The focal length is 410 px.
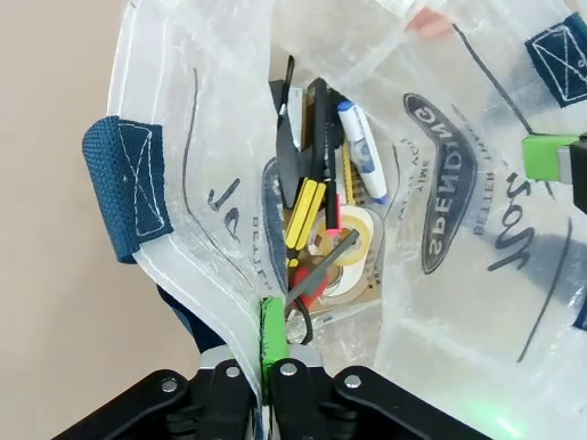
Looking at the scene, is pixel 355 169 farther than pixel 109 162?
Yes

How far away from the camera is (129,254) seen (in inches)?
3.97

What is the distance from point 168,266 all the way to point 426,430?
7.8 centimetres

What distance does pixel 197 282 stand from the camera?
0.371ft

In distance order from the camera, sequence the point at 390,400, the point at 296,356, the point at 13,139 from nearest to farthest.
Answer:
the point at 390,400, the point at 296,356, the point at 13,139

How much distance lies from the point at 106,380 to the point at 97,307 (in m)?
0.077

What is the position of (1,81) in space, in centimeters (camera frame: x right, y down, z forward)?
(-27.9, -13.6, 31.1)

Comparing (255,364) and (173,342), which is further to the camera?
(173,342)

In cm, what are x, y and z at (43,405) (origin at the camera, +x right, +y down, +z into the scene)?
(-25.6, 19.2, 34.1)

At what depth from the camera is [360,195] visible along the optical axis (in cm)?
39.3

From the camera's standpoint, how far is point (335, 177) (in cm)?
34.1

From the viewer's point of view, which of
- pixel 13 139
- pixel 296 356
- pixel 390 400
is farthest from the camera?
pixel 13 139

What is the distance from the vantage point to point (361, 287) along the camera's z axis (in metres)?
0.402

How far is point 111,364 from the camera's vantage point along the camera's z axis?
1.172 ft

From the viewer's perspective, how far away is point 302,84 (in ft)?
1.150

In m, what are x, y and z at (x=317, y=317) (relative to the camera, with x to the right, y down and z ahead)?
(0.024, 0.095, 0.395)

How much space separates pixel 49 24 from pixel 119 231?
0.349 metres

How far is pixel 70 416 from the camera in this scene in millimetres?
349

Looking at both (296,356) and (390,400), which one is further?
(296,356)

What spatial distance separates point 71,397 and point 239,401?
0.356m

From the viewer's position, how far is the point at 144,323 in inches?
14.28

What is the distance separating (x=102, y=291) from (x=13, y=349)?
0.397ft

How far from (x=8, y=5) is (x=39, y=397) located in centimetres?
40.5
